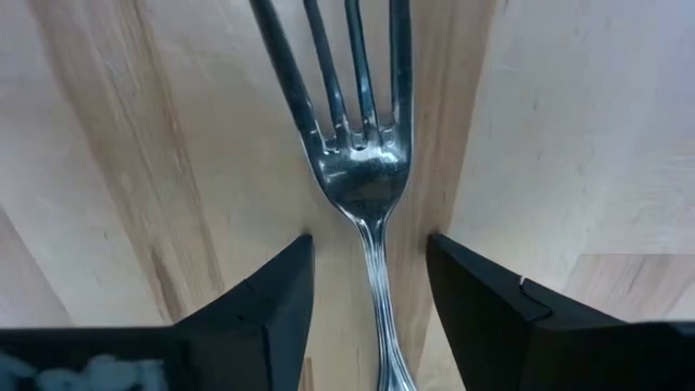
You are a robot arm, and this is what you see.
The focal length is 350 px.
### is the spot at x=252, y=285 further away than 9.4cm from cam
Write 1 for yes and 0 for no.
0

### Let me know the depth of the silver fork at x=364, y=173. [centimeters] No need to be exact. Reply in plain English.
9cm, roughly.

### In this picture, how far from the camera is the spot at x=532, y=151? [centimeters] No need to be exact. Reply in plain English.
9cm, roughly.

